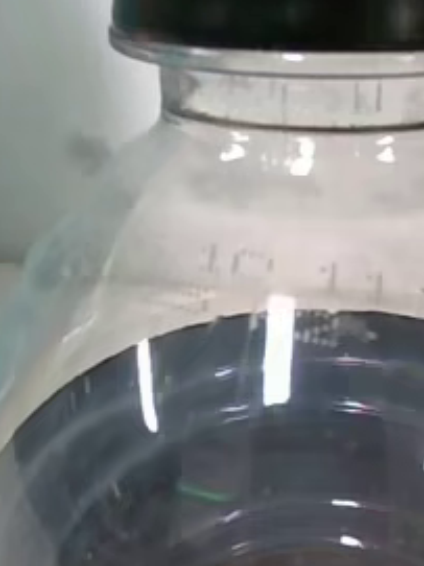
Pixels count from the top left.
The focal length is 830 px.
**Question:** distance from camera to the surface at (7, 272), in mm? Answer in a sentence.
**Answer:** The camera is separated from the surface at (7, 272) by 336 mm.

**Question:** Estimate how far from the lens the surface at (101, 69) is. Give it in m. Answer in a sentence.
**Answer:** The camera is separated from the surface at (101, 69) by 0.284 m.

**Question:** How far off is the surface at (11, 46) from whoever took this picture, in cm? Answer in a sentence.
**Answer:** Relative to the camera, the surface at (11, 46) sits at a depth of 28.7 cm.

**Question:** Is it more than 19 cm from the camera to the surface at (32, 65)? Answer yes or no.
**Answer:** yes

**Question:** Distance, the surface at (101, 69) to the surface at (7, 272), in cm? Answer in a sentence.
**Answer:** As the crow flies, the surface at (101, 69) to the surface at (7, 272) is 9.5 cm.

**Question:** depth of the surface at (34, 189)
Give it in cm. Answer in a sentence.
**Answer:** In this image, the depth of the surface at (34, 189) is roughly 31.7 cm.

